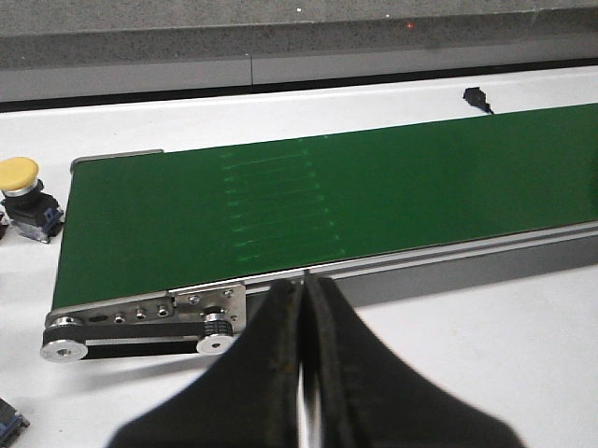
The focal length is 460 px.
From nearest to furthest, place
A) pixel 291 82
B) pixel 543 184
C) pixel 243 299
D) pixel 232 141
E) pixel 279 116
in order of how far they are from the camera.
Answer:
pixel 243 299 → pixel 543 184 → pixel 232 141 → pixel 279 116 → pixel 291 82

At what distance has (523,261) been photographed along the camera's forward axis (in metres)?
0.41

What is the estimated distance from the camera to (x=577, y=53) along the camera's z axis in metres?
0.68

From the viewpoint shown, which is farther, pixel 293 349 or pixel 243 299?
pixel 243 299

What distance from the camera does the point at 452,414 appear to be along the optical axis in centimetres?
6.2

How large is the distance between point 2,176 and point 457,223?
0.37 meters

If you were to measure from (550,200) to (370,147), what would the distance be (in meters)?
0.16

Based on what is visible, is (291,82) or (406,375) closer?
(406,375)

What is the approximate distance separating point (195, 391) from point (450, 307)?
1.201 ft

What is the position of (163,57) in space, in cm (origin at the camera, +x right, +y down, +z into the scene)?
(-16.4, -17.5, 55.2)

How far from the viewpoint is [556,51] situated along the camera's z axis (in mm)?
669

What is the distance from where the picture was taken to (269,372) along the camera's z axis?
0.243 feet

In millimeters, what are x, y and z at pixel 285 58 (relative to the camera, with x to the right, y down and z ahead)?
(-18, -185, 585)

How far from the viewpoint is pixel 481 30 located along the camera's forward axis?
0.60m

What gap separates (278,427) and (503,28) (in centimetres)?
66.1

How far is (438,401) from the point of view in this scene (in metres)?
0.07

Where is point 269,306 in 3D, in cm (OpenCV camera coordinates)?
(-0.7, 2.3, 10.4)

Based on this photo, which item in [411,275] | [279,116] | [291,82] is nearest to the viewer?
[411,275]

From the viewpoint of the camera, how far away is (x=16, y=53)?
513 mm

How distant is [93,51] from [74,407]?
384 millimetres

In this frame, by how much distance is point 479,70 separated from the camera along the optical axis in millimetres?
666

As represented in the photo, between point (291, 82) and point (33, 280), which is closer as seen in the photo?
point (33, 280)

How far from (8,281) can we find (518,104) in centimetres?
61.6
